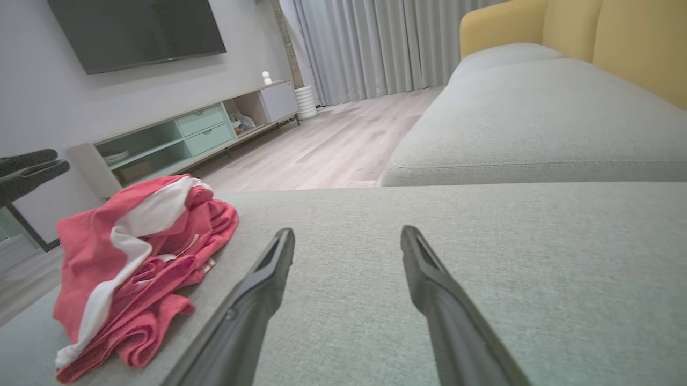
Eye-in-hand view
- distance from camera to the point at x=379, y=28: 10.0 ft
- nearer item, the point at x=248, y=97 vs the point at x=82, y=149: the point at x=82, y=149
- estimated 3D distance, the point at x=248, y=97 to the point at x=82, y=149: 4.6 ft
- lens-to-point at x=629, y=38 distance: 2.4 ft
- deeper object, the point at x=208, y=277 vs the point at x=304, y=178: the point at x=304, y=178
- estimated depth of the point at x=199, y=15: 7.1 ft
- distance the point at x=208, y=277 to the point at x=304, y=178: 4.3 ft
